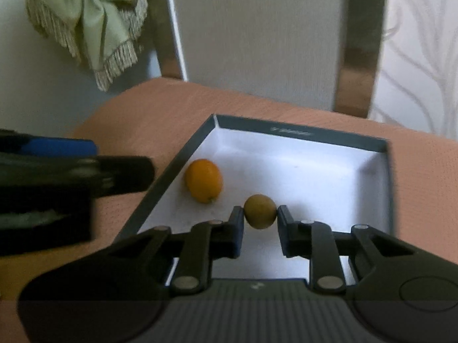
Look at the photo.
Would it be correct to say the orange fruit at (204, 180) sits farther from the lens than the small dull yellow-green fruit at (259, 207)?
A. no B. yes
B.
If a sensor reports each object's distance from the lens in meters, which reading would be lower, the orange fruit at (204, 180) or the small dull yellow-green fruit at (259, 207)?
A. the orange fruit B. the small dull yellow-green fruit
B.
